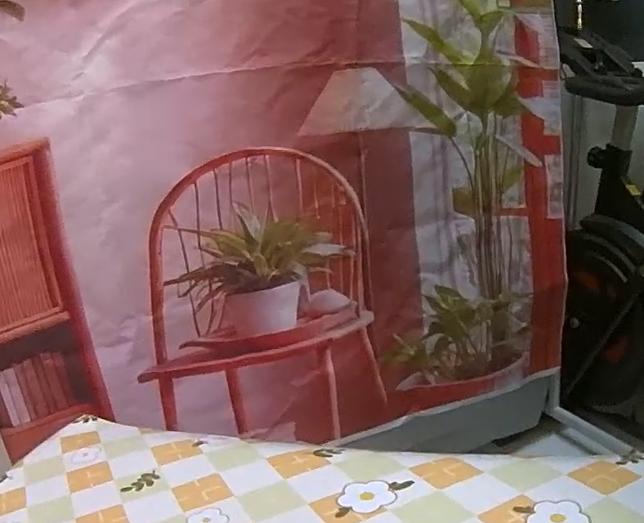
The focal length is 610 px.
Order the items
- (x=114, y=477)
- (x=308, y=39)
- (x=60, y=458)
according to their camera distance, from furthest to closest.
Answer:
1. (x=308, y=39)
2. (x=60, y=458)
3. (x=114, y=477)

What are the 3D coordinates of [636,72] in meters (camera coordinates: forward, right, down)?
(1.272, 0.716, -0.490)

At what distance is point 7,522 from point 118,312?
1.560 ft

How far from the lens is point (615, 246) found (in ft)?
4.271

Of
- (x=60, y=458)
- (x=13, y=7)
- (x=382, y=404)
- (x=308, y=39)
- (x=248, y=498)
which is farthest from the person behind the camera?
(x=382, y=404)

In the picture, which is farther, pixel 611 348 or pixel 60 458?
pixel 611 348

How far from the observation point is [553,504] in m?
0.483

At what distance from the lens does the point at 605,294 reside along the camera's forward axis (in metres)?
1.338

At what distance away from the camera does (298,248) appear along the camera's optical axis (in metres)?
1.120

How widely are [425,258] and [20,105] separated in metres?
0.820

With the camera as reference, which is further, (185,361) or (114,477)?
(185,361)

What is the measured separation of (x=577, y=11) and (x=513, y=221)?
33.32 inches

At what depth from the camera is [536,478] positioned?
530 millimetres

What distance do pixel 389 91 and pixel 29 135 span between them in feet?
2.118

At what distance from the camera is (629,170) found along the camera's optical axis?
51.64 inches

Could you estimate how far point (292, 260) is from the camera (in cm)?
111.8

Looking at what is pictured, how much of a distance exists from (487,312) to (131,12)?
0.947 metres

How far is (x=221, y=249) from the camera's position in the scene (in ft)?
3.487

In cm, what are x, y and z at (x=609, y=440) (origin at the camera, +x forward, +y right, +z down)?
(129.0, 68.3, 40.6)

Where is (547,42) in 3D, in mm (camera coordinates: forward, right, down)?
(1243, 479, -515)

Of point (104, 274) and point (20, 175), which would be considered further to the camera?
point (104, 274)

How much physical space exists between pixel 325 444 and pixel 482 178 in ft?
2.106

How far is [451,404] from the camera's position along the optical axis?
1311mm
